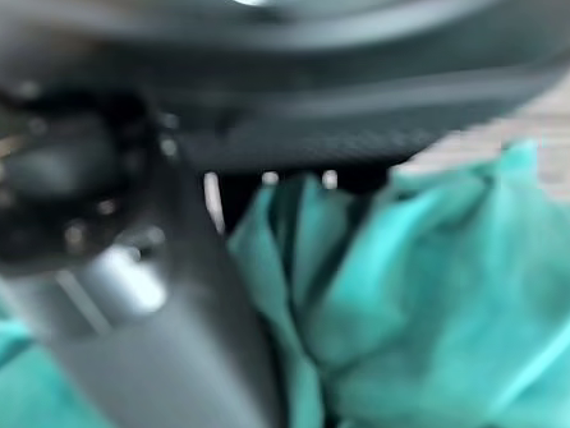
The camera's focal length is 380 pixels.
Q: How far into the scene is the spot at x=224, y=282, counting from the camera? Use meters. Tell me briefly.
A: In camera coordinates, the spot at x=224, y=282 has a depth of 0.061 meters.
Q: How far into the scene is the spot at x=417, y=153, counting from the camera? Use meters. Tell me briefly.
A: In camera coordinates, the spot at x=417, y=153 has a depth of 0.078 meters.
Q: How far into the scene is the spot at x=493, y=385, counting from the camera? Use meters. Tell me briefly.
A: In camera coordinates, the spot at x=493, y=385 has a depth of 0.068 meters.
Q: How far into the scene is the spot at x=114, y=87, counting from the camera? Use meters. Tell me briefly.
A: In camera coordinates, the spot at x=114, y=87 has a depth of 0.058 meters.
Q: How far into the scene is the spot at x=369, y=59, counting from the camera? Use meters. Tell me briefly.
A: In camera coordinates, the spot at x=369, y=59 has a depth of 0.056 meters.
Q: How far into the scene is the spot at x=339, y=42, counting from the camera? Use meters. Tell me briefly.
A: In camera coordinates, the spot at x=339, y=42 has a depth of 0.054 meters.
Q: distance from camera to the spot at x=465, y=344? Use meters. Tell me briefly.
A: Seen from the camera, the spot at x=465, y=344 lies at a depth of 0.072 meters.
